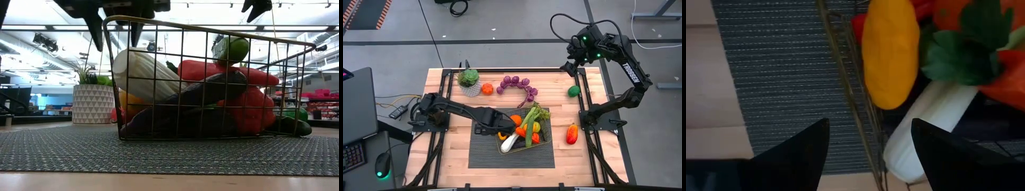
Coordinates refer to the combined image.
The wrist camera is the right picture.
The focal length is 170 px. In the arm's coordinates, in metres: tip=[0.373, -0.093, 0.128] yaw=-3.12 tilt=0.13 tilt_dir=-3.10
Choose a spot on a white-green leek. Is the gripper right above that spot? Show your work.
White-green leek: pixel (904, 151)
Where the gripper would land: (851, 78)
Gap right in the image ≈ 0.041 m
Gap up in the image ≈ -0.051 m
Image right, in the arm's axes = (cos(yaw), sin(yaw)) = (cos(-3.12), sin(-3.12)) = (-1.000, -0.022)
Image up, in the arm's axes = (-sin(yaw), cos(yaw)) = (0.022, -1.000)
Move = gap right × image right + gap up × image up = 0.041 × (-1.000, -0.022) + (-0.051) × (0.022, -1.000) = (-0.042, 0.050) m
Goal = tip + move = (0.373, -0.093) + (-0.042, 0.050) = (0.331, -0.043) m
Distance to move = √((-0.042)² + 0.050²) = 0.065 m
Lined up (within 0.02 m)? 0.065 ≥ 0.02, so no
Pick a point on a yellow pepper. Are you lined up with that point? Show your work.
Yellow pepper: pixel (890, 53)
Where the gripper would land: (851, 78)
Gap right in the image ≈ 0.023 m
Gap up in the image ≈ 0.042 m
Image right, in the arm's axes = (cos(yaw), sin(yaw)) = (cos(-3.12), sin(-3.12)) = (-1.000, -0.022)
Image up, in the arm's axes = (-sin(yaw), cos(yaw)) = (0.022, -1.000)
Move = gap right × image right + gap up × image up = 0.023 × (-1.000, -0.022) + 0.042 × (0.022, -1.000) = (-0.022, -0.043) m
Goal = tip + move = (0.373, -0.093) + (-0.022, -0.043) = (0.351, -0.136) m
Distance to move = √((-0.022)² + (-0.043)²) = 0.048 m
Lined up (within 0.02 m)? 0.048 ≥ 0.02, so no
